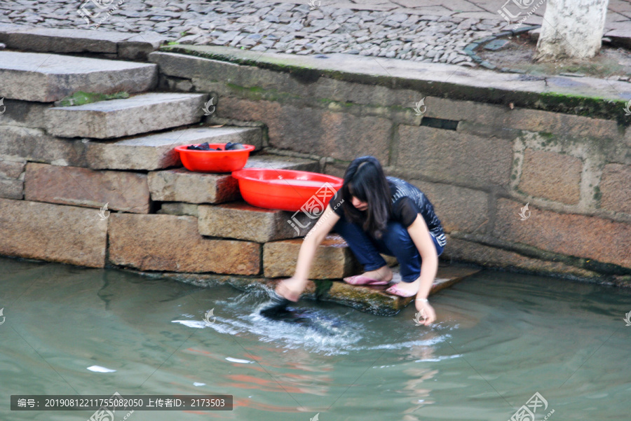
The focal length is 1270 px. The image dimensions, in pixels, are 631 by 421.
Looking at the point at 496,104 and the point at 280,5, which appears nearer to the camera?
the point at 496,104

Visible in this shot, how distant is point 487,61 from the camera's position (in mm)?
9812

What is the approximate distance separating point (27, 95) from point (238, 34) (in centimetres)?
297

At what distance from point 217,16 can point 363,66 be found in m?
3.11

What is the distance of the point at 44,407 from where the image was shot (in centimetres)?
541

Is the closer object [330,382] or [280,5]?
[330,382]

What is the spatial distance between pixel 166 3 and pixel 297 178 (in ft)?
16.1

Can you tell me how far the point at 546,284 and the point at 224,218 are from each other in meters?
2.19

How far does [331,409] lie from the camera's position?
5473 millimetres

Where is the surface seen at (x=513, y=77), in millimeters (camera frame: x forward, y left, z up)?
(9086, -1415, 952)

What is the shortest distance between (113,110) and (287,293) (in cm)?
212

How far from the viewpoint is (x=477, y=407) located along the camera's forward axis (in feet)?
18.0

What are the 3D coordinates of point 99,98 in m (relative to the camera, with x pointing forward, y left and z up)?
(9.22, 1.57, 0.81)

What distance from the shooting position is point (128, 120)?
8734 millimetres

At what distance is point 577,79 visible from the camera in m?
9.04

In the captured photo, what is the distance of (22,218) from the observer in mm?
9211

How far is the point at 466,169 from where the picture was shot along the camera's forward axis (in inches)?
348

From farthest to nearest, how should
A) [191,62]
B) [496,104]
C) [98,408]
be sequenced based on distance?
[191,62], [496,104], [98,408]

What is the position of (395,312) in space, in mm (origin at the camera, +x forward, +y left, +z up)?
(7598, -475, -611)

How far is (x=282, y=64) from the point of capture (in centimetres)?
972

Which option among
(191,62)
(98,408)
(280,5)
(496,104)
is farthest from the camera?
(280,5)

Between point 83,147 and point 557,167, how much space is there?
3201 mm
